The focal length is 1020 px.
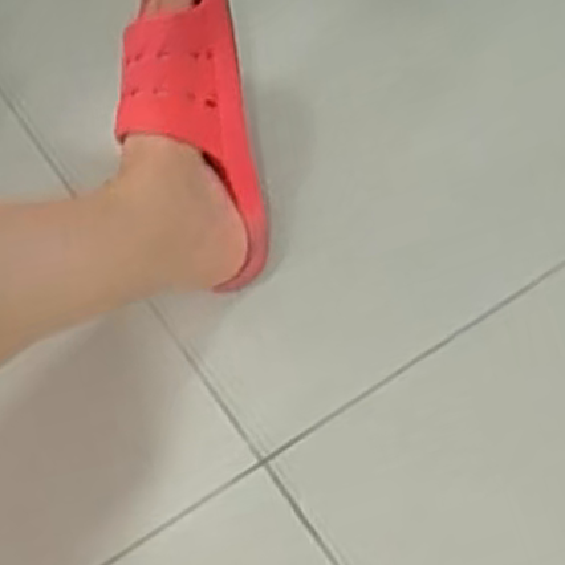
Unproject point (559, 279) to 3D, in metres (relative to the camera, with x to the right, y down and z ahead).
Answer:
(0.205, -0.003, 0.768)

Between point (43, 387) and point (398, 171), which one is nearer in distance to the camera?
point (43, 387)

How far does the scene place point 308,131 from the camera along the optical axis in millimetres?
836

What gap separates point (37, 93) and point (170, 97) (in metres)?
0.201

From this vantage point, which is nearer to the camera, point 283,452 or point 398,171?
point 283,452

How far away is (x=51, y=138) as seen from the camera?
0.847m

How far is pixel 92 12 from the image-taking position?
0.909 meters

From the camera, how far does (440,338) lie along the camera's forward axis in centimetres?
74.9

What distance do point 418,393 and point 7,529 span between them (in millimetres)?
297

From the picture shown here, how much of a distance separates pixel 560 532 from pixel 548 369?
0.119 m

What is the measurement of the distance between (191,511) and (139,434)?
0.215 ft

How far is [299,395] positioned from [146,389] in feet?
0.357

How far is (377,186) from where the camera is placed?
0.813 metres

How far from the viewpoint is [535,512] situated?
2.239 feet

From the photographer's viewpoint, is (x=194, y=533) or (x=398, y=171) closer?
(x=194, y=533)

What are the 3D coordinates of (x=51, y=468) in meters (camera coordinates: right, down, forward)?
(-0.159, 0.128, 0.697)

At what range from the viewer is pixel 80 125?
2.777 ft

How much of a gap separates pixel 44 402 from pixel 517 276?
0.359 meters

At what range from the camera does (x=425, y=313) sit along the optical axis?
75.8 cm

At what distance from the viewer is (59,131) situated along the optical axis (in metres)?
0.848

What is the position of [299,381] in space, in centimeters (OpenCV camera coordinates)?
(1.2, 7.1, 73.3)
